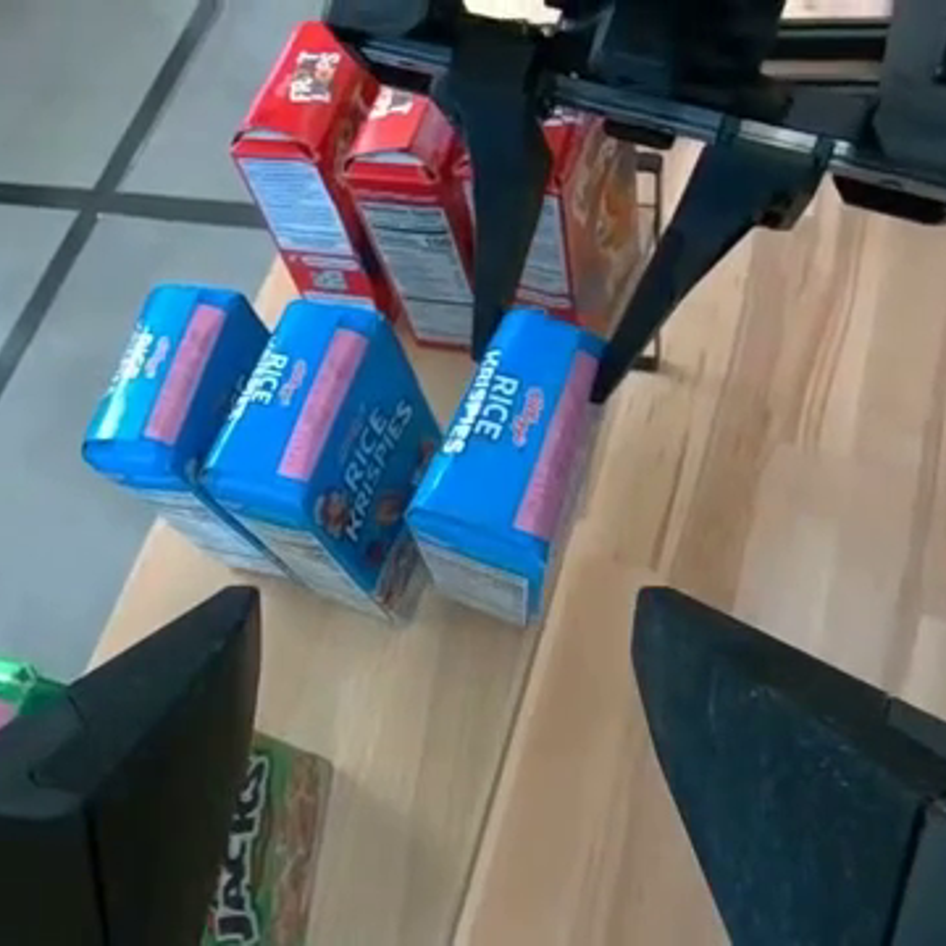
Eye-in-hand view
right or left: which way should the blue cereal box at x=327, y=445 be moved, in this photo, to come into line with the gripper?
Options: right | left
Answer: right
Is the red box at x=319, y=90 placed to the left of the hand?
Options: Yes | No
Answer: Yes
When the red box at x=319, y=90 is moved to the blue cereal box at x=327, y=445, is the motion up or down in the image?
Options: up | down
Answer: down
